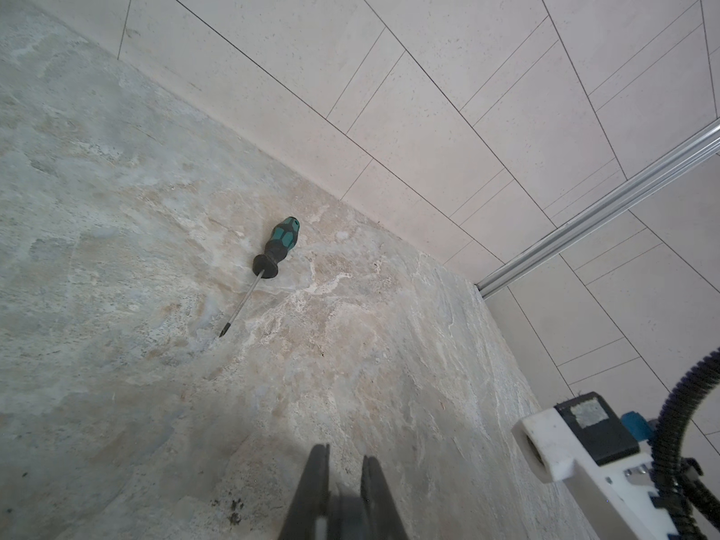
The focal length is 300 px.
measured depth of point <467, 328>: 553 millimeters
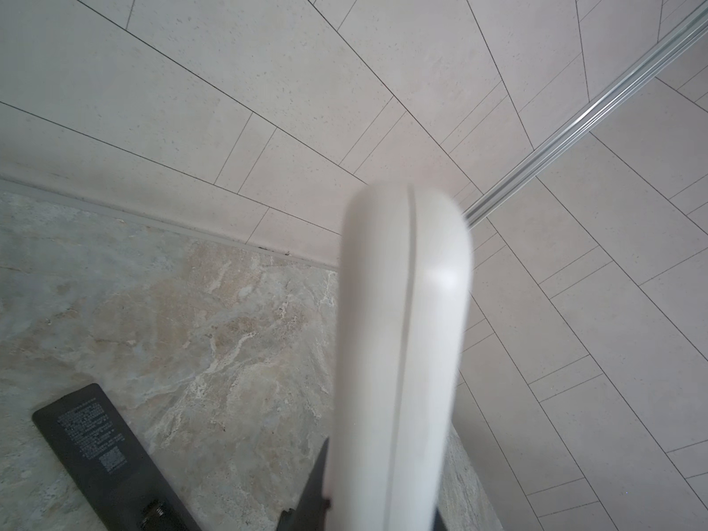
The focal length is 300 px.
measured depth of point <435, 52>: 439 millimeters
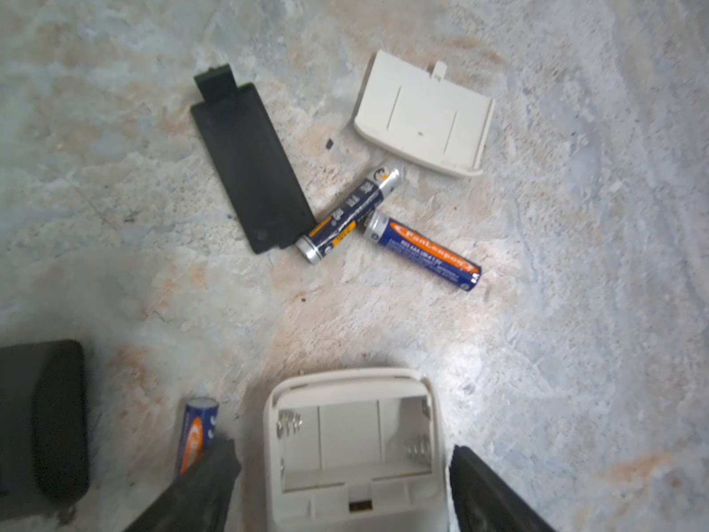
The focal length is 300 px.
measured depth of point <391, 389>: 91 millimeters
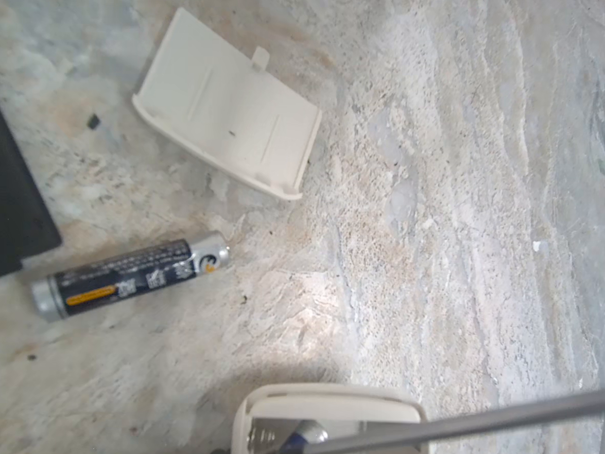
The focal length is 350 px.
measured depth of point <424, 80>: 153 millimeters
